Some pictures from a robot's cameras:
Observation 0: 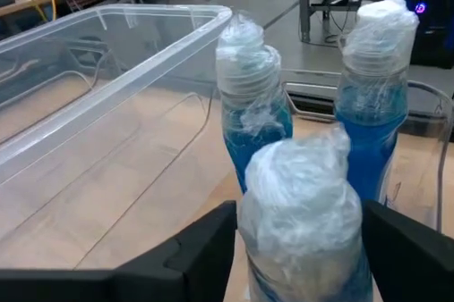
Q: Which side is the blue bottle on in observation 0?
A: right
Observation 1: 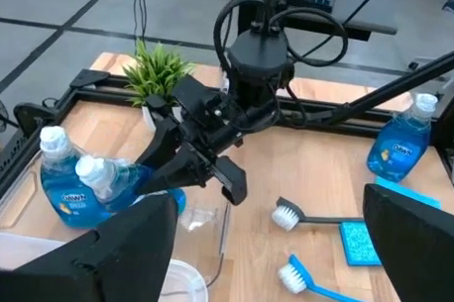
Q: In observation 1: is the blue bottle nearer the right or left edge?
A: left
